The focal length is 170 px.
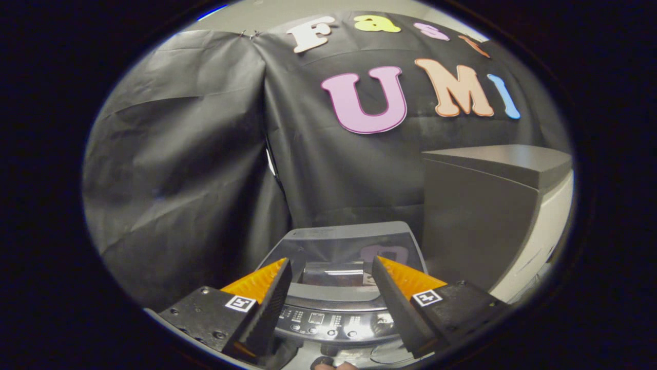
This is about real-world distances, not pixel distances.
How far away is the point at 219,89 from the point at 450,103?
50.9cm

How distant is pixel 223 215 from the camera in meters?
0.300

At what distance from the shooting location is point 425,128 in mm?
294

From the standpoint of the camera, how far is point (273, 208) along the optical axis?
0.378m

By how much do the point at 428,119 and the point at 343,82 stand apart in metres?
0.200

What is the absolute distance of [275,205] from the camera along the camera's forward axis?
1.251ft

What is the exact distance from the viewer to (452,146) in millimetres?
286

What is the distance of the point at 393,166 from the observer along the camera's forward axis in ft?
1.125

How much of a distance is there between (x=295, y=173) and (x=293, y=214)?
0.373 feet

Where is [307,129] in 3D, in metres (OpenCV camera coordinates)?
(-0.056, -0.159, 0.347)

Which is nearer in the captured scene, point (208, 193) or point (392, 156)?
point (208, 193)

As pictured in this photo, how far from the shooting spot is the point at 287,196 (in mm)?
388

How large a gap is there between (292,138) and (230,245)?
0.309 metres

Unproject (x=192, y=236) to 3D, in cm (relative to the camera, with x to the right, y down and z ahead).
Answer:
(-25.9, 9.5, 22.0)

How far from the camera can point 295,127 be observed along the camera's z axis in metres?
0.346

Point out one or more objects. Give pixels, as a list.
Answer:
- washing machine (338,309)

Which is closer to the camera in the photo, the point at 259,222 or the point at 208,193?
the point at 208,193
